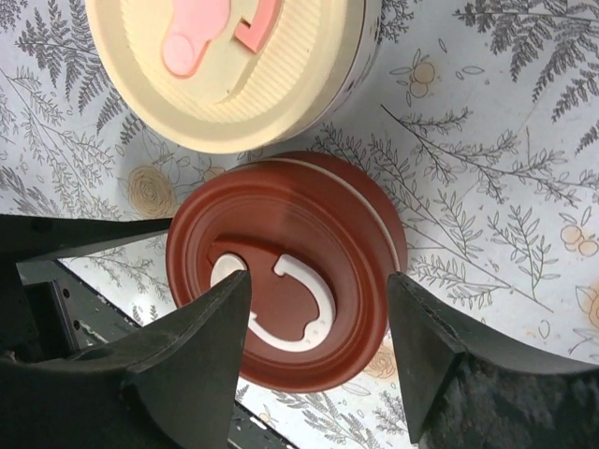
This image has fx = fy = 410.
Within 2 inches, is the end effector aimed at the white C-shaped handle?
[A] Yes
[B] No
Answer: [A]
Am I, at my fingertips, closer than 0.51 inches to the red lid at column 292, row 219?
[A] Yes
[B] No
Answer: [B]
